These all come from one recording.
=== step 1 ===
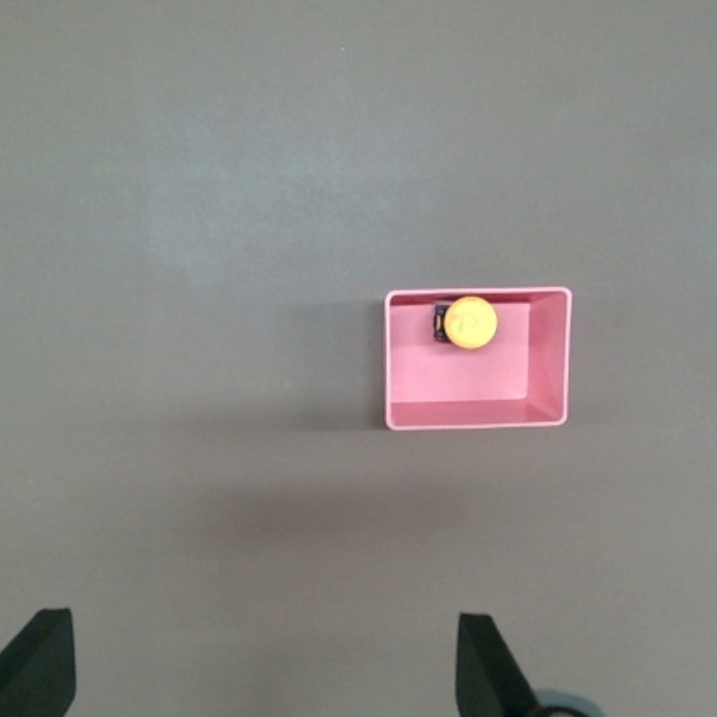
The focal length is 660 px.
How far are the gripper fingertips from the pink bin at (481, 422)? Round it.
0.39 metres.
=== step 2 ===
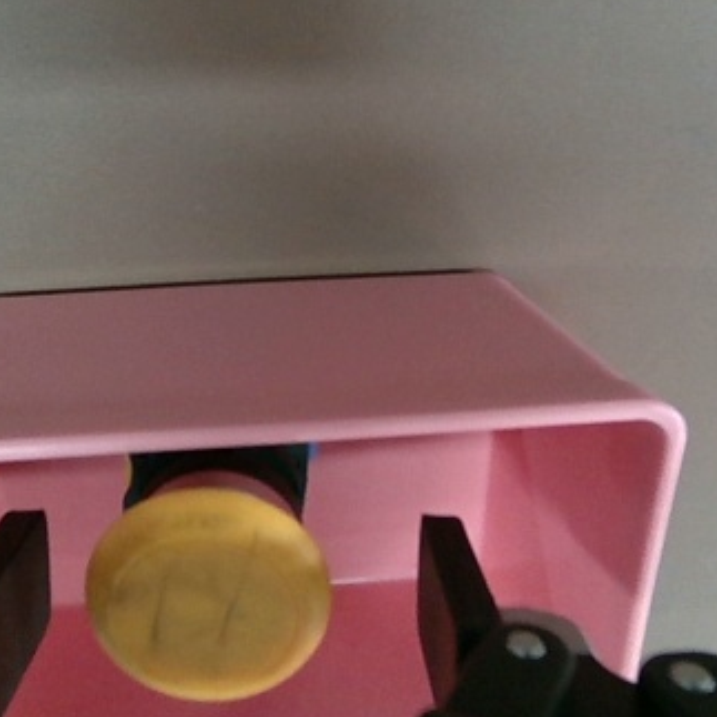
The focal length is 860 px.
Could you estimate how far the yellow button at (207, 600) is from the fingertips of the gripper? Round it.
0.03 metres.
